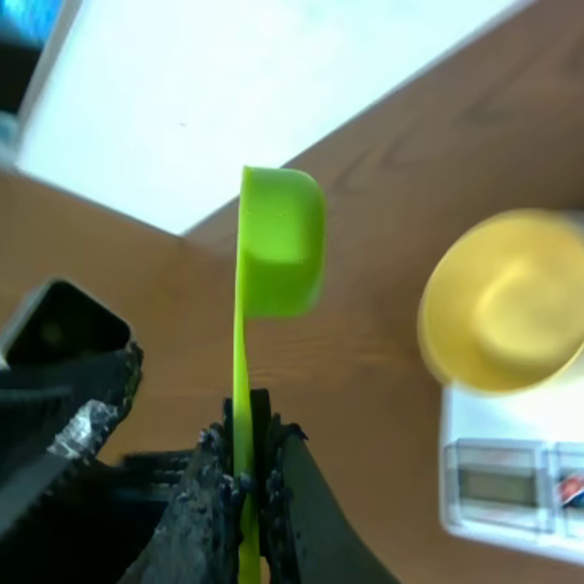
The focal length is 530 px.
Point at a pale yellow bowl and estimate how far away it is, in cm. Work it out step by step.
Location: (516, 331)
Endpoints: (495, 216), (533, 386)
Span in the image = sqrt((533 - 495)^2 + (386 - 216)^2) = 174 px
Actual span ≈ 11.2 cm
Depth = focal length * actual span / span in the image = 530 * 11.2 / 174 = 34.1 cm
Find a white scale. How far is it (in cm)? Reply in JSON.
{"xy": [576, 485], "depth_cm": 31.4}
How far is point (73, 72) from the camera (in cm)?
72.8
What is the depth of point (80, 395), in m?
0.115
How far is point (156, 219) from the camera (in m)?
1.082
